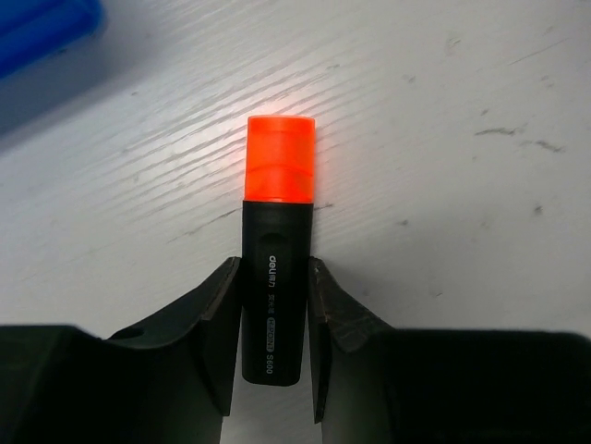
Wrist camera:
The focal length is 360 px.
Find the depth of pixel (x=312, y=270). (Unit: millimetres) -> 127mm.
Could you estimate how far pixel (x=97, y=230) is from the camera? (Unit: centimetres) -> 15.3cm.
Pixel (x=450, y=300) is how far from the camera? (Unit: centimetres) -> 15.0cm.
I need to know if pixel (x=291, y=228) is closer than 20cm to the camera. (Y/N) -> Y.
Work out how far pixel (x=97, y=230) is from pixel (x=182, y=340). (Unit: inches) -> 4.3in.
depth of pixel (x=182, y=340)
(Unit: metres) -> 0.066m.
